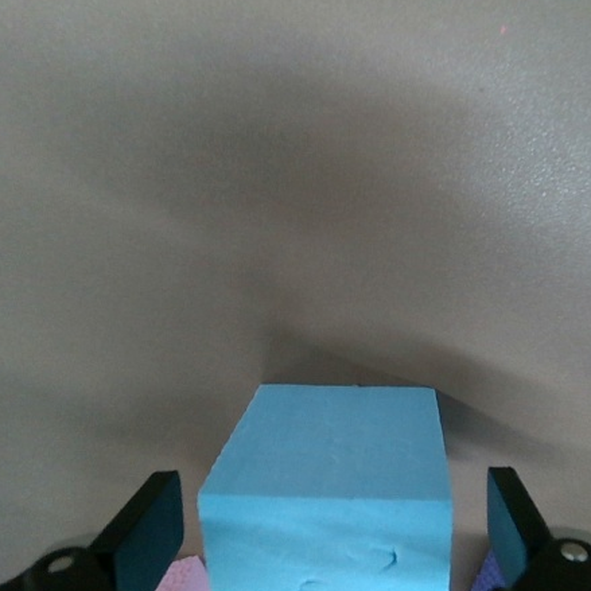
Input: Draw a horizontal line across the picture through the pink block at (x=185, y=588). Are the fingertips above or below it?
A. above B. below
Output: A
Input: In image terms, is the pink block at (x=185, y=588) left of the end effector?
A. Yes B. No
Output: A
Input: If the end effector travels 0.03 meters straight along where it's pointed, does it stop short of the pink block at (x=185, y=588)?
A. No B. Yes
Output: A
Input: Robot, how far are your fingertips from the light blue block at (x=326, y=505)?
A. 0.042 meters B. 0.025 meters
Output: A
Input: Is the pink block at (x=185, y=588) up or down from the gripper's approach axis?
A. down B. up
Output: A
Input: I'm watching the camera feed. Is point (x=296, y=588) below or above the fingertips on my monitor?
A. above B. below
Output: B
